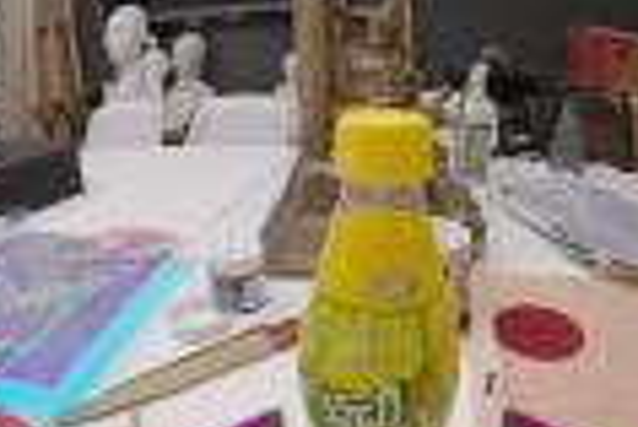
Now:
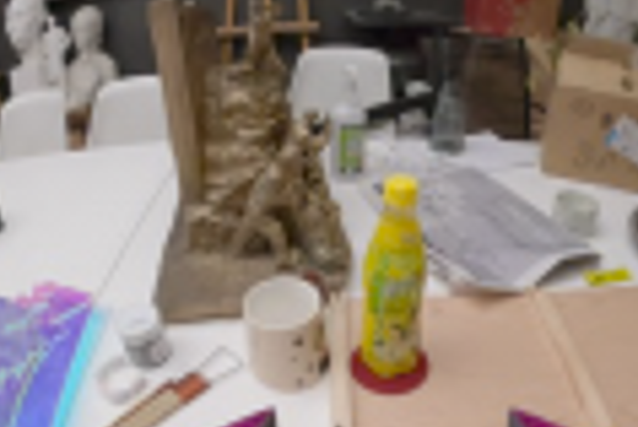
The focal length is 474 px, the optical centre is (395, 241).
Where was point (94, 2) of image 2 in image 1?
[197, 31]
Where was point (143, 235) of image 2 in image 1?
[244, 207]
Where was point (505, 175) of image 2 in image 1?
[628, 194]
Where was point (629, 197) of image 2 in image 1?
out of view
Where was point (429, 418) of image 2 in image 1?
[593, 386]
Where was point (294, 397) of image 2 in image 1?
hidden
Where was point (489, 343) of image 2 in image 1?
out of view
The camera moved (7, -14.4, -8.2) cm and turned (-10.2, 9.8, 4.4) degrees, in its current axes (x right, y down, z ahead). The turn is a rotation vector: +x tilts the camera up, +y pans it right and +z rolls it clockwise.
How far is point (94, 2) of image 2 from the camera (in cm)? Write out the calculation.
In image 1: (197, 31)
Lens distortion: too large to triangulate
Depth ≈ 195.8 cm
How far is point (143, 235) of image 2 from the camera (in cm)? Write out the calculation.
In image 1: (244, 207)
Lens distortion: too large to triangulate
Depth ≈ 74.0 cm
